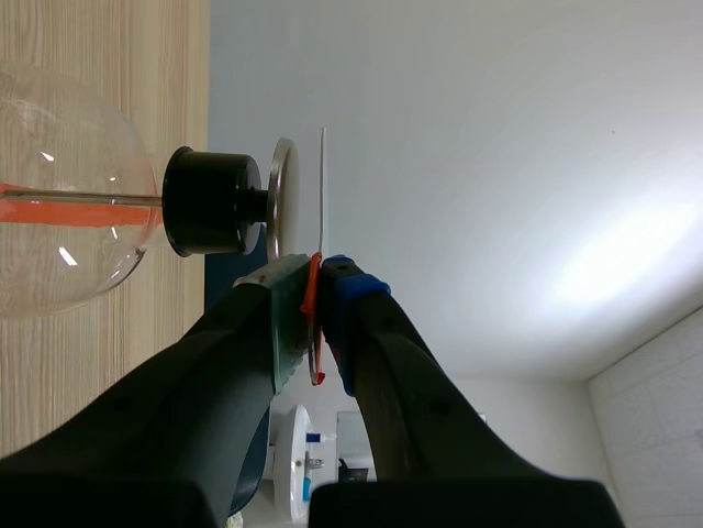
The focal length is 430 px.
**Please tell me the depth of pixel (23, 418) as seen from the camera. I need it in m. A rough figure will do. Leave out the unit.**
0.2

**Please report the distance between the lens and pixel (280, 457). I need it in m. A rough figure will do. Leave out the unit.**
2.2

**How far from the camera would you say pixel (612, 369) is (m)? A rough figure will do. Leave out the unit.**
2.4

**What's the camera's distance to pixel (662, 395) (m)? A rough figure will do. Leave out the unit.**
2.1

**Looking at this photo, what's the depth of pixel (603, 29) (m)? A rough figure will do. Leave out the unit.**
0.9

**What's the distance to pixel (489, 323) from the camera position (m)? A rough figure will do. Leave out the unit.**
2.1

